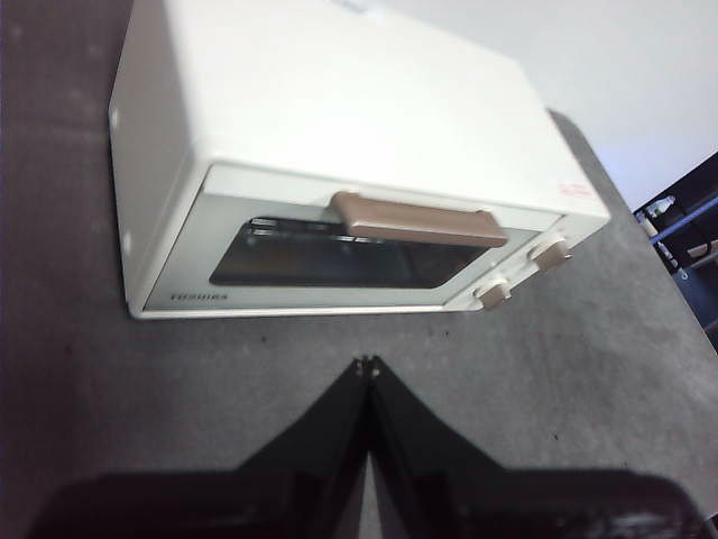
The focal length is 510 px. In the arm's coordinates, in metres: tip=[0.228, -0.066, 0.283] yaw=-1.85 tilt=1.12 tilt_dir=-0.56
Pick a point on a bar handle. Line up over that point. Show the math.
Bar handle: pixel (417, 220)
Where the gripper would land: below the picture
Offset right in the picture ≈ 0.079 m
Offset up in the picture ≈ 0.165 m
Picture right, in the arm's axes = (cos(yaw), sin(yaw)) = (cos(-1.85), sin(-1.85)) = (-0.276, -0.961)
Picture up, in the arm's axes = (-sin(yaw), cos(yaw)) = (0.961, -0.276)
Move = offset right × picture right + offset up × picture up = 0.079 × (-0.276, -0.961) + 0.165 × (0.961, -0.276) = (0.137, -0.121) m
Target = tip + move = (0.228, -0.066) + (0.137, -0.121) = (0.365, -0.187) m
Distance to move = √(0.137² + (-0.121)²) = 0.183 m
Lined up already (within 0.02 m)? 0.183 ≥ 0.02, so no
